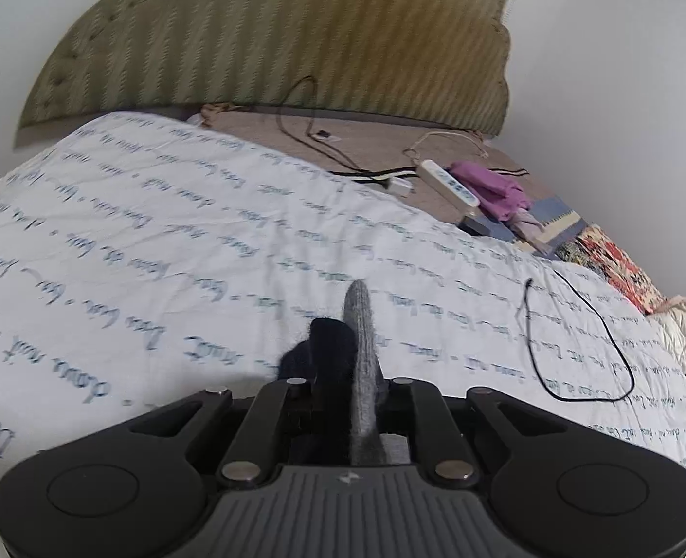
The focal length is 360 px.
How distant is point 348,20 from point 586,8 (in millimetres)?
1646

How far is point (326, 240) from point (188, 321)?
199 millimetres

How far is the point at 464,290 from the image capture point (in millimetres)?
467

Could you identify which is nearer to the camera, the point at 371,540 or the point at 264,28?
the point at 371,540

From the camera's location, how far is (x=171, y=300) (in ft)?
0.939

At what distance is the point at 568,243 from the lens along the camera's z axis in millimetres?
954

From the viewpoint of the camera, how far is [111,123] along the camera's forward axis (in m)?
0.422

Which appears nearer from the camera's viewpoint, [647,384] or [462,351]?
[462,351]

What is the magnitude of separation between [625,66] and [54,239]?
2.282 meters

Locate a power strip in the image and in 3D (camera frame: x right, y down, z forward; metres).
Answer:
[447,184], at (0.242, -0.219, 0.804)

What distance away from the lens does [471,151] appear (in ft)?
4.185

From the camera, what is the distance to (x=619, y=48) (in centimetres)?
121.6

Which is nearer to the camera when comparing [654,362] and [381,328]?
[381,328]

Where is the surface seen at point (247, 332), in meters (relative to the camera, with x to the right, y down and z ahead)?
(-0.080, 0.045, 0.296)

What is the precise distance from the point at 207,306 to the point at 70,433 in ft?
0.526

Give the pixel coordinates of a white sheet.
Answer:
(134, 245)

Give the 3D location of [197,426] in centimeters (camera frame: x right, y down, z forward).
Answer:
(-3.3, 3.3, 7.2)

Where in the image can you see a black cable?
(588, 399)

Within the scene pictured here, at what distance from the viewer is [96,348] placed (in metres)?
0.225

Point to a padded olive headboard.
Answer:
(280, 35)

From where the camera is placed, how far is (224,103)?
2.381ft
